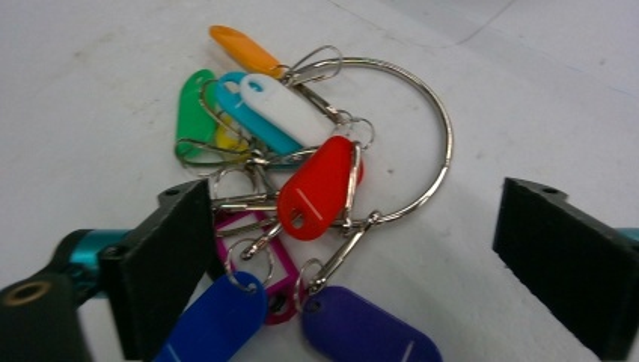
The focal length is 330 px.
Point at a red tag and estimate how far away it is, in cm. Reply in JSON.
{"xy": [311, 199], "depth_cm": 11.0}
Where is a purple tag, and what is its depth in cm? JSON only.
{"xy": [353, 332], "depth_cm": 10.5}
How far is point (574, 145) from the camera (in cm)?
13.7
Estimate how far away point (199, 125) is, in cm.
14.3
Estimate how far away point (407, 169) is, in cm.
13.6
